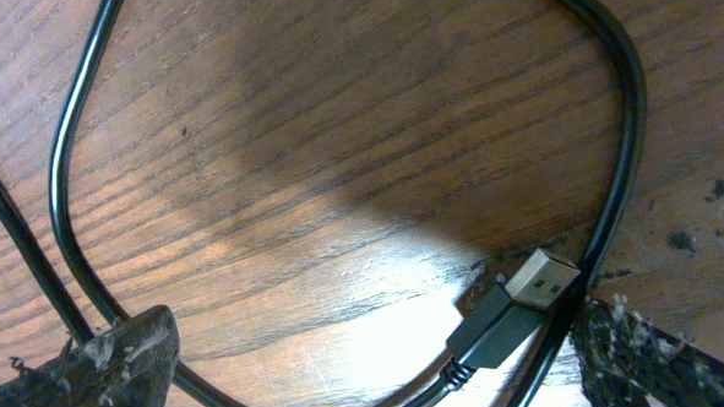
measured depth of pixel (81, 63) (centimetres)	12.0
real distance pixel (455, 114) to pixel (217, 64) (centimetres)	6.5
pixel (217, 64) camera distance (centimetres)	10.7
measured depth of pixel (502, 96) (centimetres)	8.8
